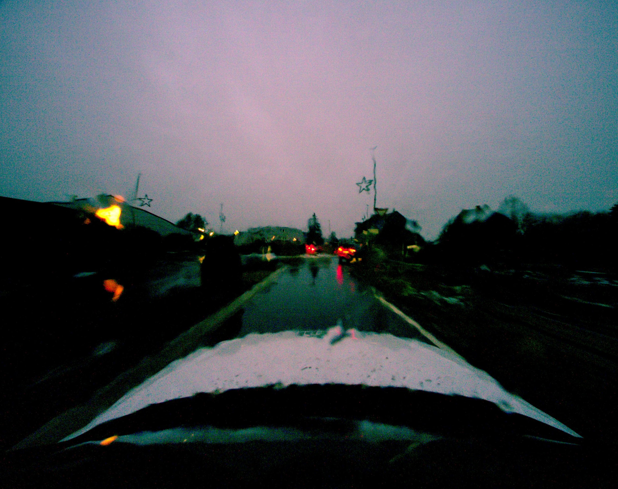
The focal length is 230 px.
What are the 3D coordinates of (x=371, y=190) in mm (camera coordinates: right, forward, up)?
(3691, 14669, 3302)

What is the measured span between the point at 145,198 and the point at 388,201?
23595mm

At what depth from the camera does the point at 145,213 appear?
3615 cm

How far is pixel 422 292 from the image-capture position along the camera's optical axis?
760cm

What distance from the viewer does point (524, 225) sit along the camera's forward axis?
18.9m

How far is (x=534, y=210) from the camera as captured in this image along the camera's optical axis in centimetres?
1875

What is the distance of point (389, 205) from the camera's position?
14.5 metres

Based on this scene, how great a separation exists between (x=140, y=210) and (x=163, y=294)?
3938 cm

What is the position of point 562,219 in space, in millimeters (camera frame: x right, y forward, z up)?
(40221, 37289, 3842)

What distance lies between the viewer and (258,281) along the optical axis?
875 centimetres

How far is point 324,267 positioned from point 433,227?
1457 centimetres

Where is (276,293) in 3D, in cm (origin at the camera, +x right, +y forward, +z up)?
(-115, 729, -156)

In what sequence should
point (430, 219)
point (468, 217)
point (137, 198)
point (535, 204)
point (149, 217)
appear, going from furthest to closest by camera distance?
point (468, 217)
point (149, 217)
point (430, 219)
point (137, 198)
point (535, 204)

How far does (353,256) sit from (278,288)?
13.6 metres

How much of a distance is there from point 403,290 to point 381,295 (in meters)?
0.98

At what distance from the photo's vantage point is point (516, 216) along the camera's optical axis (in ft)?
64.2

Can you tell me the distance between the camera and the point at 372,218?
14.9 meters

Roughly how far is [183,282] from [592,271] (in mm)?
22868

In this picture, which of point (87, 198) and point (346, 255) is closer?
point (346, 255)

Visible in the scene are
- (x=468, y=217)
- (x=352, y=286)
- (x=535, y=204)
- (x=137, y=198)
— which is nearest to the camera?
(x=352, y=286)

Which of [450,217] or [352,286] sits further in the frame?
[450,217]

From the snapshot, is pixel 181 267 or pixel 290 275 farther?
pixel 181 267

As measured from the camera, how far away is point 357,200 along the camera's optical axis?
1494cm
